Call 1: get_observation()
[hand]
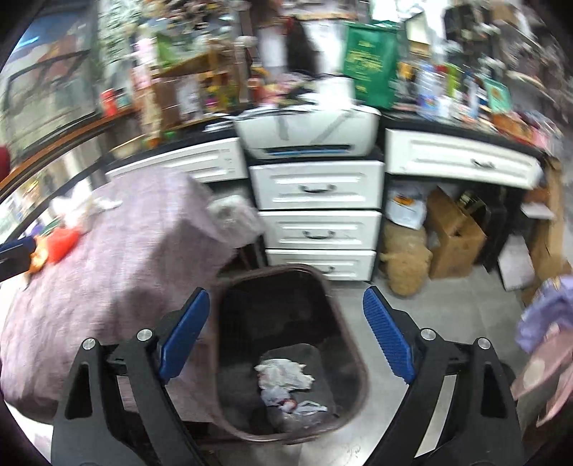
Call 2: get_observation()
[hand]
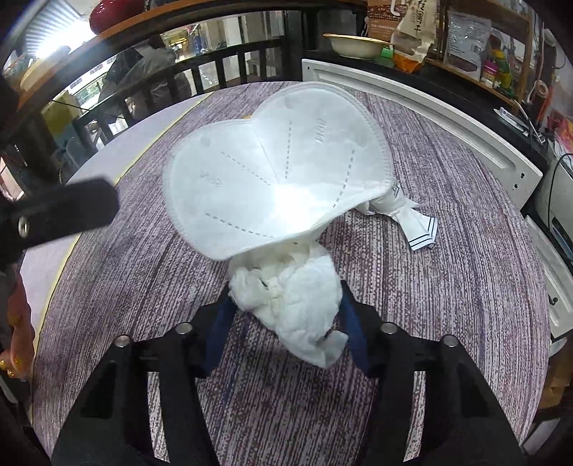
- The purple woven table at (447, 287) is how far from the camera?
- 12 centimetres.
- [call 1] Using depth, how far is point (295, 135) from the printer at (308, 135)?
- 4 centimetres.
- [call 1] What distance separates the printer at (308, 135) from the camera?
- 58 centimetres.
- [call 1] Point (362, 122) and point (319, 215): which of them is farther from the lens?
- Point (319, 215).
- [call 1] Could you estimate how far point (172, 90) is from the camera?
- 78 centimetres.
